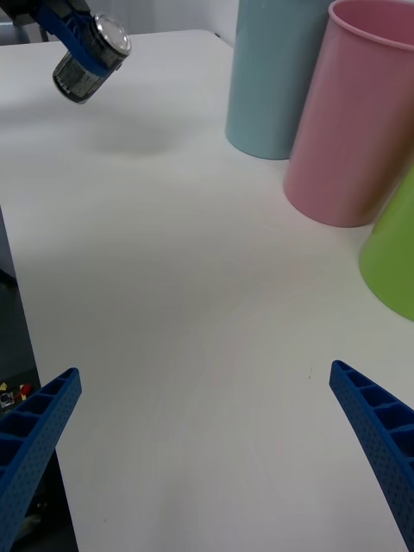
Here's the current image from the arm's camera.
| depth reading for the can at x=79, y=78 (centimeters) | 42.4 |
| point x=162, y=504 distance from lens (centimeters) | 25.6 |
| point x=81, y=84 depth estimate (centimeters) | 42.8 |
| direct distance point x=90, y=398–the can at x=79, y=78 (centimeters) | 38.4 |
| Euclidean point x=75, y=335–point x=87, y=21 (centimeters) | 35.5 |
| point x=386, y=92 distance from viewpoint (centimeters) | 31.9 |
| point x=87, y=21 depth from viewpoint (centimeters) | 38.3 |
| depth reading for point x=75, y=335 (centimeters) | 33.5 |
